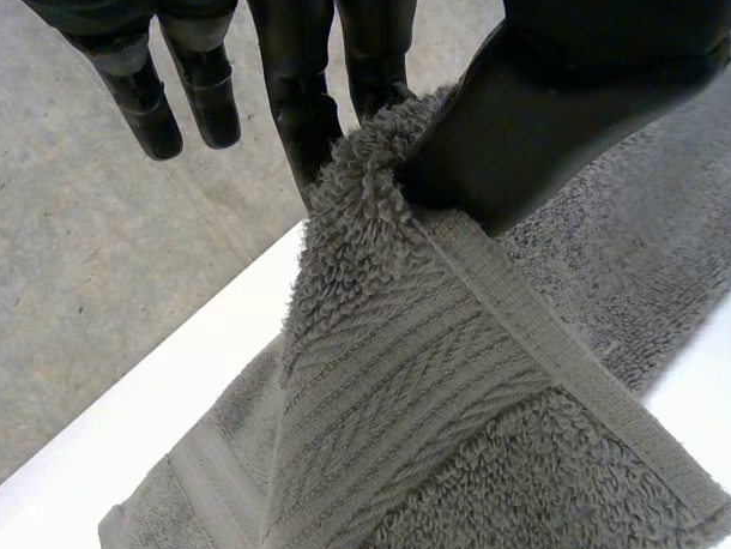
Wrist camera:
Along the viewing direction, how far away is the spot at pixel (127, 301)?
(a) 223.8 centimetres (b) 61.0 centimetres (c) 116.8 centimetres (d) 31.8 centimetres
(b) 61.0 centimetres
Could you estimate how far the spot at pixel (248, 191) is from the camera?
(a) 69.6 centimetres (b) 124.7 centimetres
(a) 69.6 centimetres
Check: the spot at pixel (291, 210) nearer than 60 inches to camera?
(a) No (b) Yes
(b) Yes
